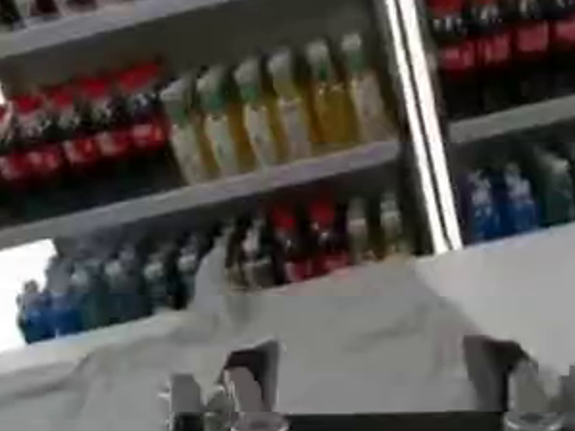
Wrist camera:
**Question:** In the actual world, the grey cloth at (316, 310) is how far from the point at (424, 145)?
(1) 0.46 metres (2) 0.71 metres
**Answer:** 2

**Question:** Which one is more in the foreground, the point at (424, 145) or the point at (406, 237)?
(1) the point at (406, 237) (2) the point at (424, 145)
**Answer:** 2

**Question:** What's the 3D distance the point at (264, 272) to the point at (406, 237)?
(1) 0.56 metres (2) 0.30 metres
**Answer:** 2

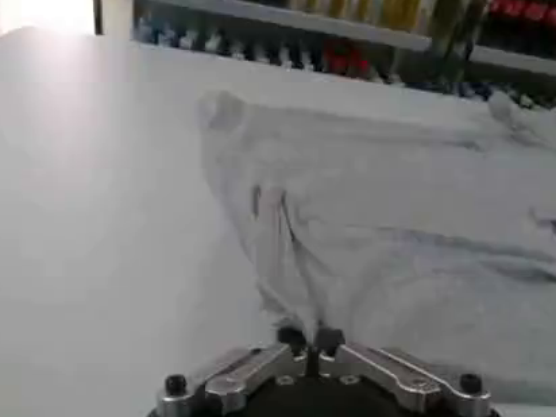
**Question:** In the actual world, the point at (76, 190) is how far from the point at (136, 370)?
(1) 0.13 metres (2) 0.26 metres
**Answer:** 1

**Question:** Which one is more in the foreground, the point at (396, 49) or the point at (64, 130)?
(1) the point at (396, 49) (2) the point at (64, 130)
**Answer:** 2

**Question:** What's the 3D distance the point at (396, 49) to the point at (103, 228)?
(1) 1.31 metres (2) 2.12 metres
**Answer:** 1

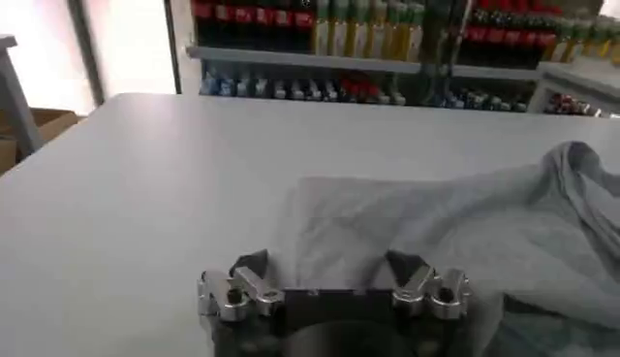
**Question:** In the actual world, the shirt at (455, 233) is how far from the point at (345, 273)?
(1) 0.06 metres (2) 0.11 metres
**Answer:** 2

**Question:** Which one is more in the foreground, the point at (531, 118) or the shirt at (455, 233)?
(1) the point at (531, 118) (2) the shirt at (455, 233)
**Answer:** 2

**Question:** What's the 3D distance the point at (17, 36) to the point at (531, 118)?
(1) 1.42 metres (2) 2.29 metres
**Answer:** 2

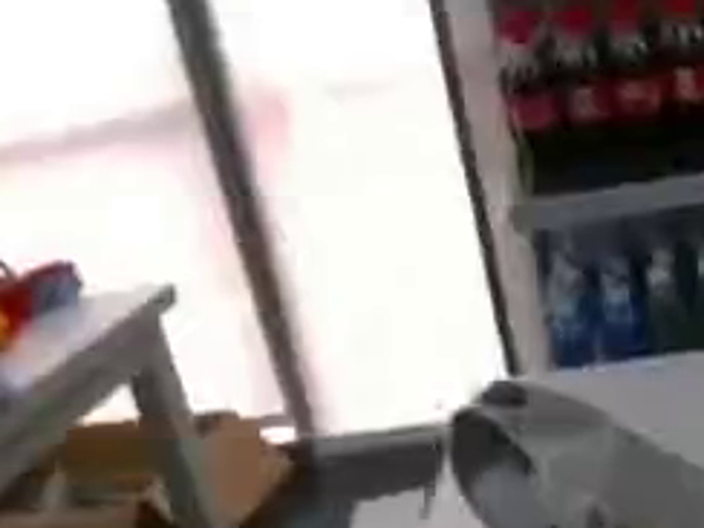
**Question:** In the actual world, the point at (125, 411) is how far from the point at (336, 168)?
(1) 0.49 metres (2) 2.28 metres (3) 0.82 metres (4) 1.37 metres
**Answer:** 3

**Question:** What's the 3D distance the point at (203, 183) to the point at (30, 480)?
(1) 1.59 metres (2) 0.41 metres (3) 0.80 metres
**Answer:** 3

